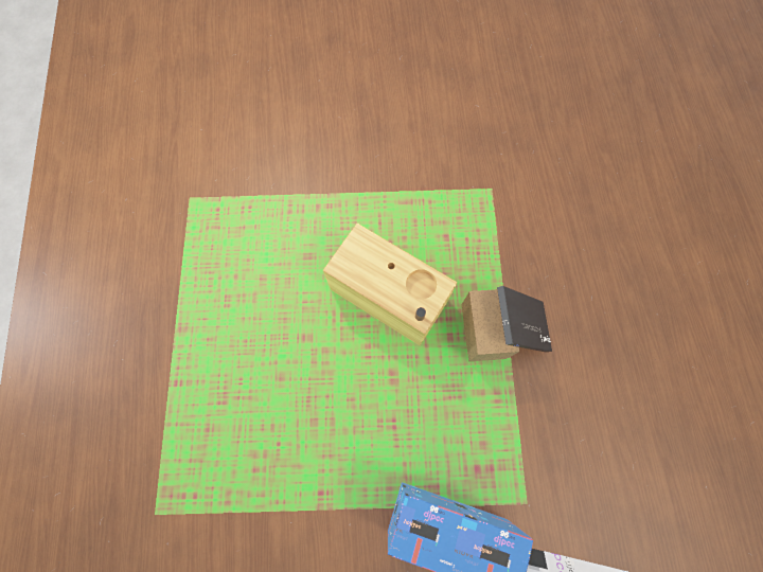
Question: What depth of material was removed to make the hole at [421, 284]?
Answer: 1.0 centimetres

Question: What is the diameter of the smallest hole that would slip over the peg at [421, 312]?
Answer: 1.0 centimetres

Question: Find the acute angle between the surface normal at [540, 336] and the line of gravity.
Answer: 50 degrees

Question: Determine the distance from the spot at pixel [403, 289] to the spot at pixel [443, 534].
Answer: 23.0 centimetres

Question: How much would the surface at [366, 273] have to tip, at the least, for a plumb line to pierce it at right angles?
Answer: 0 degrees

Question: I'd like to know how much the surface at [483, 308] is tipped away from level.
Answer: 0 degrees

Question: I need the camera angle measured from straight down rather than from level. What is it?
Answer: 17 degrees

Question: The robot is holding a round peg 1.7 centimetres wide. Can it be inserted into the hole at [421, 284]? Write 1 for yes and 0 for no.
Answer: 1

